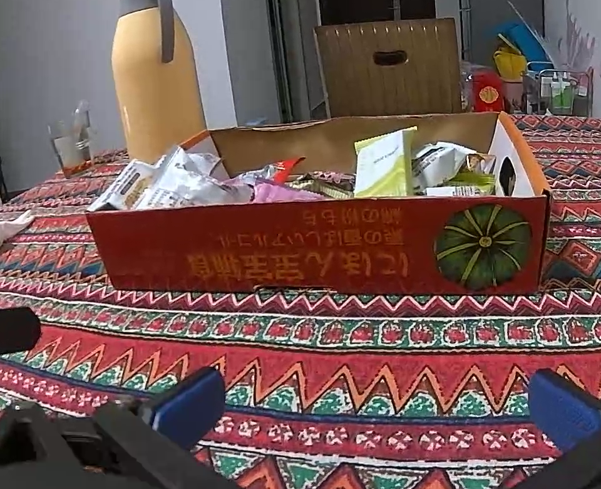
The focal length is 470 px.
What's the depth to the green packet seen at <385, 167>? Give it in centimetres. 33.3
